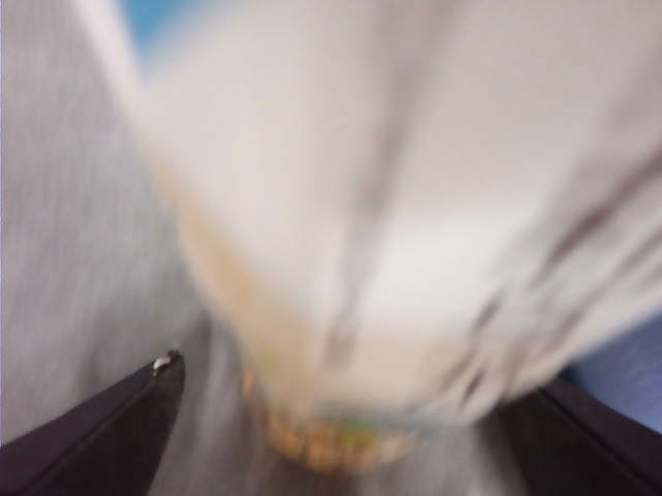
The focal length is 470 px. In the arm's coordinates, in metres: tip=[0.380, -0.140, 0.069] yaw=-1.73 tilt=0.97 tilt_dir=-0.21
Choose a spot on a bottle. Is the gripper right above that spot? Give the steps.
Bottle: pixel (372, 207)
Going straight down, the gripper lands at: (333, 405)
Offset right in the image: about -0.003 m
Offset up in the image: about -0.016 m (as if seen from straight overhead; perspective puts the point's pixel above the landing spot)
Image right, in the arm's axes = (cos(yaw), sin(yaw)) = (cos(-1.73), sin(-1.73)) = (-0.159, -0.987)
Image up, in the arm's axes = (-sin(yaw), cos(yaw)) = (0.987, -0.159)
Move = offset right * image right + offset up * image up = -0.003 * (-0.159, -0.987) + (-0.016) * (0.987, -0.159) = (-0.015, 0.006) m
Goal = tip + move = (0.380, -0.140) + (-0.015, 0.006) = (0.365, -0.134) m
Length of the move = sqrt((-0.015)^2 + 0.006^2) = 0.016 m
Lined up (within 0.02 m)? 0.016 < 0.02, so yes
